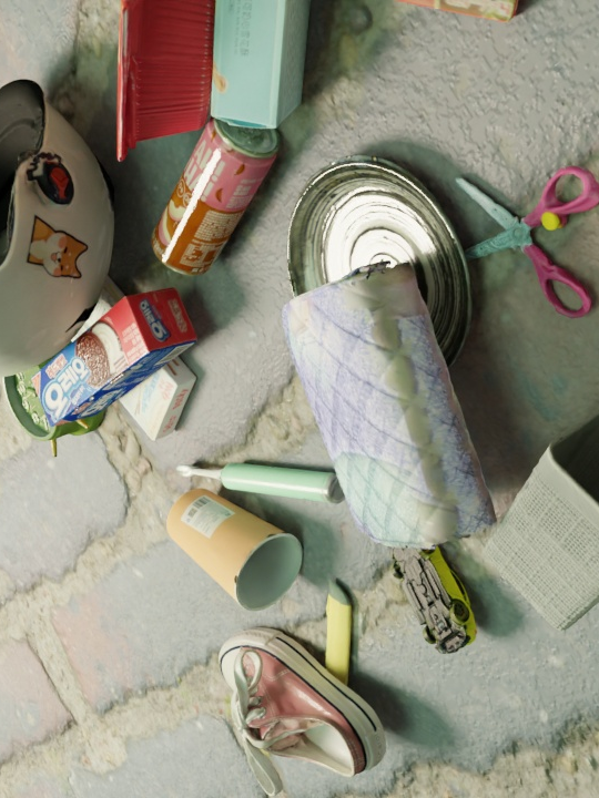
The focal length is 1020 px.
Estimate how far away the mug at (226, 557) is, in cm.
95.4
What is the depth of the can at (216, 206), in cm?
82.2
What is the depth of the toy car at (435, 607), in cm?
82.1
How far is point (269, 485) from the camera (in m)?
0.921
